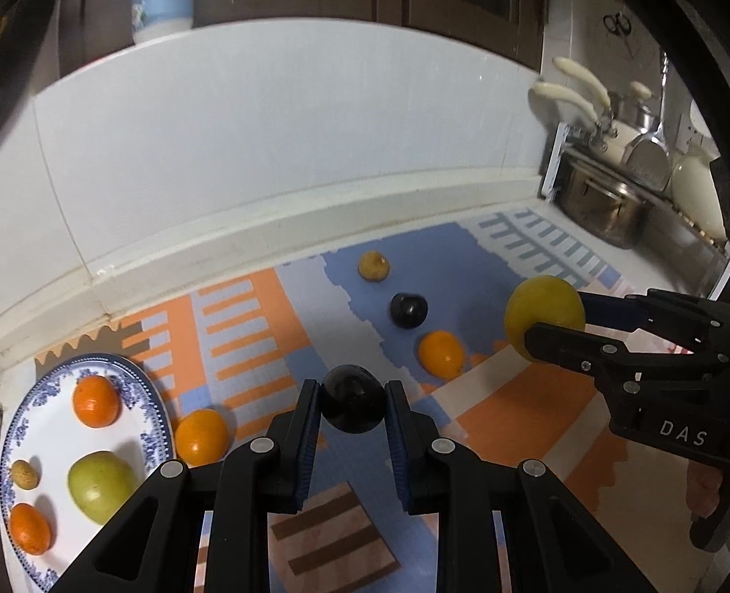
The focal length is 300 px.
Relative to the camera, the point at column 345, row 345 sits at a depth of 22.8 centimetres.
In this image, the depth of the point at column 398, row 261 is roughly 31.1 centimetres.
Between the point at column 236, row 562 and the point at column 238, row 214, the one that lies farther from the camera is the point at column 238, row 214.
